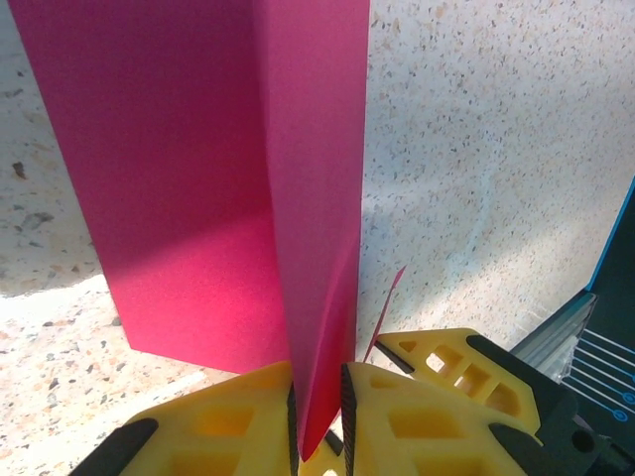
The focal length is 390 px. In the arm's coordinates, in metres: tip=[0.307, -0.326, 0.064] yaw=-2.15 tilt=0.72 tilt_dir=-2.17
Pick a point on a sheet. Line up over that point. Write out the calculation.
Sheet: pixel (189, 178)
Going straight down, the gripper lands at: (229, 293)
Offset right in the picture ≈ -0.007 m
Offset up in the picture ≈ 0.041 m
Picture right, in the arm's axes = (cos(yaw), sin(yaw)) = (cos(-2.15), sin(-2.15)) = (-0.547, -0.837)
Picture up, in the arm's axes = (-sin(yaw), cos(yaw)) = (0.837, -0.547)
Move = offset right × picture right + offset up × picture up = -0.007 × (-0.547, -0.837) + 0.041 × (0.837, -0.547) = (0.038, -0.017) m
Target = tip + move = (0.307, -0.326) + (0.038, -0.017) = (0.345, -0.343) m
Length of the move = √(0.038² + (-0.017)²) = 0.042 m
Lined up before the move (within 0.02 m)? 0.042 ≥ 0.02, so no
